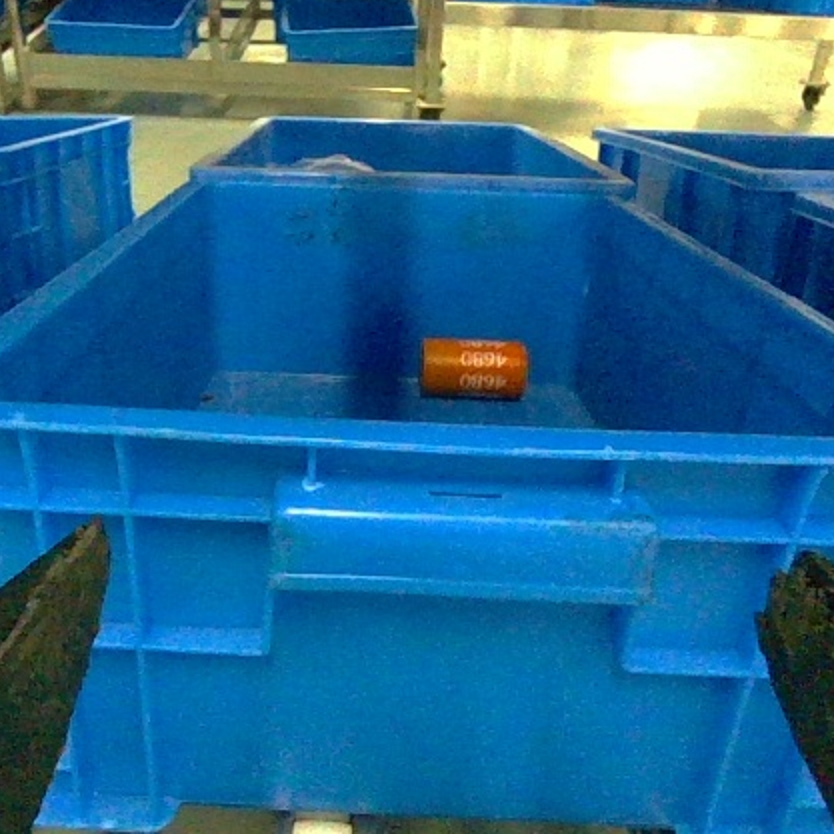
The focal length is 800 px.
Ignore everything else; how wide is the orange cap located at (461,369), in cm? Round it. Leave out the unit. 4
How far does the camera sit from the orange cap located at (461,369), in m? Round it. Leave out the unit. 0.60
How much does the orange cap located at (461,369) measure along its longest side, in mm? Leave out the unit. 78
